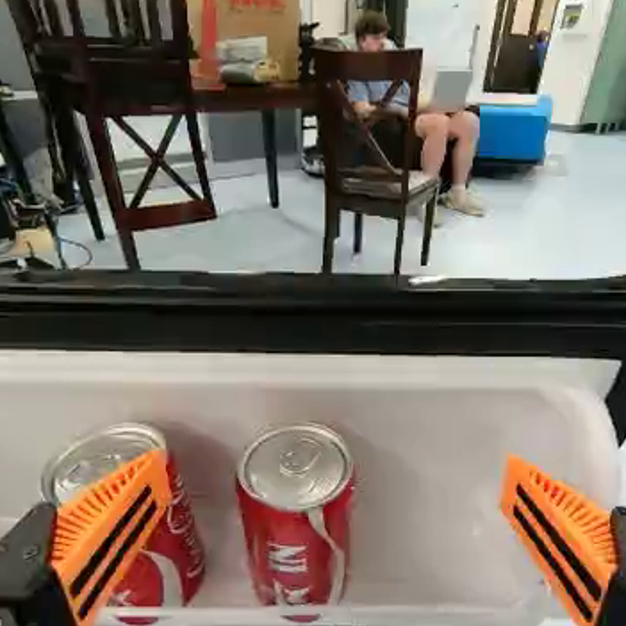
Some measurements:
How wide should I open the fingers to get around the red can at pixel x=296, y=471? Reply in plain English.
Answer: The real width of the red can at pixel x=296, y=471 is roughly 4.9 cm.
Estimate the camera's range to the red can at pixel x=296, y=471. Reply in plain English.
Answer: In this image, the depth of the red can at pixel x=296, y=471 is roughly 19.4 cm.
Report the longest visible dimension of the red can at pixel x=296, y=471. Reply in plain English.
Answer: At full length, the red can at pixel x=296, y=471 measures close to 8.8 cm.
